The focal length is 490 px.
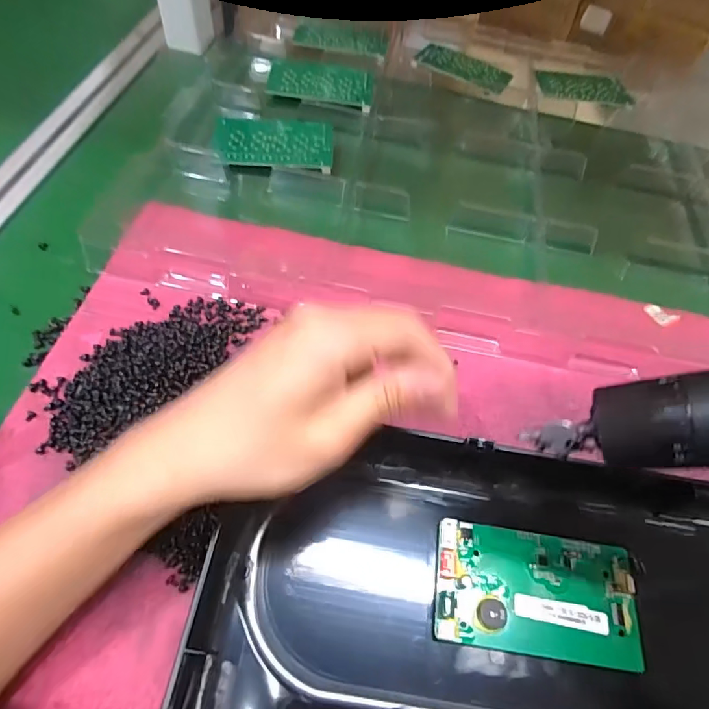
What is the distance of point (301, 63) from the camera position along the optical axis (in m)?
0.504

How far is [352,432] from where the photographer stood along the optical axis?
198mm

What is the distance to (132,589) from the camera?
253 mm

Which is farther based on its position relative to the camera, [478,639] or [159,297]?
[159,297]

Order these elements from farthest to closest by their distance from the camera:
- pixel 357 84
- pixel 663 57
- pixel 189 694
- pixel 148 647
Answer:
pixel 663 57 > pixel 357 84 > pixel 148 647 > pixel 189 694

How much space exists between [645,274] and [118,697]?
0.470 metres

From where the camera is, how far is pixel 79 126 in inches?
17.38

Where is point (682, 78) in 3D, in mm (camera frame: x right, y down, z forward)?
(1165, -981, 1734)

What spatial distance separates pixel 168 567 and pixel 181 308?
169 millimetres

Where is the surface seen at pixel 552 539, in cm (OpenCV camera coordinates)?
(11.1, 10.5, 27.5)

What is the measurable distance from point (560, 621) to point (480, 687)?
0.053m

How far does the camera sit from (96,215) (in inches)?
14.90

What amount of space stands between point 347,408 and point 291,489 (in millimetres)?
39

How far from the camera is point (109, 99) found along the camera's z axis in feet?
1.532

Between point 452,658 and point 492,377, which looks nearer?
point 452,658

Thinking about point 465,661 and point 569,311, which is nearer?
point 465,661

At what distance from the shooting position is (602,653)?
0.250 m

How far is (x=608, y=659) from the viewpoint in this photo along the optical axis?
24.9cm

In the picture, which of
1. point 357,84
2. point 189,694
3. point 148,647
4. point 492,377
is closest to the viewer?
point 189,694

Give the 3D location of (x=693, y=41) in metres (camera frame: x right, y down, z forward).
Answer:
(1.168, -1.079, 1.681)

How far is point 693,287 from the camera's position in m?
0.412

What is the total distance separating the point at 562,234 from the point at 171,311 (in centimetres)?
31.9

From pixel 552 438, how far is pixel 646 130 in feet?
6.880
